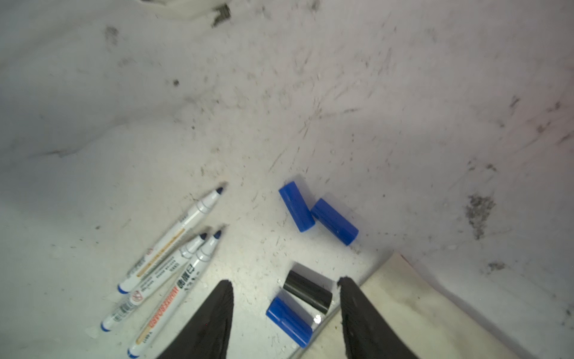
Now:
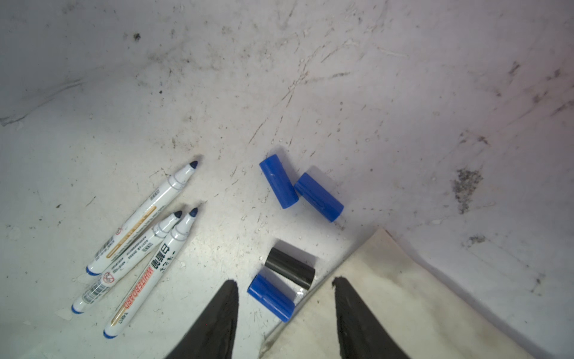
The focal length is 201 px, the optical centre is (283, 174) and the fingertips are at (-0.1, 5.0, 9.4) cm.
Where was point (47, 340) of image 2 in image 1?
[74, 357]
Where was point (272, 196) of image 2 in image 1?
[290, 220]
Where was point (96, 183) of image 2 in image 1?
[132, 207]
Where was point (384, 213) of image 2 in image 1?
[398, 237]
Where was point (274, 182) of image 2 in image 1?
[292, 207]
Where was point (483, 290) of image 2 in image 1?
[509, 322]
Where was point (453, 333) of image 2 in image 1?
out of view
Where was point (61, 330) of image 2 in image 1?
[87, 348]
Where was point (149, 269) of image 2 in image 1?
[174, 288]
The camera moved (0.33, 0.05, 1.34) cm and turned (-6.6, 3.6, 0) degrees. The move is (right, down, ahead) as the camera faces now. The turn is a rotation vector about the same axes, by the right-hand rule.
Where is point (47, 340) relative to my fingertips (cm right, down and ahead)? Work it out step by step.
In image 1: (74, 357)
Lens distortion: small, but non-square pixels can throw off triangulation
Estimated depth ≈ 18.8 cm
Right of the camera ≈ -22.1 cm
Down from the camera ≈ 14.6 cm
From the fingertips = (right, down, depth) - fingertips = (-22.1, 14.6, 18.8) - (-0.1, 5.0, 9.4) = (-22.0, 9.6, 9.4) cm
Between the fingers? no
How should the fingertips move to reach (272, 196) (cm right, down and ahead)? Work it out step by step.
In image 1: (290, 220)
Lens distortion: small
With the camera's turn undone = (290, 220) rotated by (6.6, -3.6, 0) degrees = (277, 196)
Shift in x = 277 - 272 = 5 px, too small to triangulate
Estimated depth ≈ 14.8 cm
Right of the camera = (x - centre x) · depth / focal length = (272 - 283) · 14.8 / 201 = -0.8 cm
Down from the camera = (y - centre y) · depth / focal length = (196 - 174) · 14.8 / 201 = 1.6 cm
From the fingertips = (right, down, depth) - fingertips = (-0.8, 1.6, 14.8) - (-0.1, 5.0, 9.4) = (-0.7, -3.4, 5.4) cm
Between the fingers? no
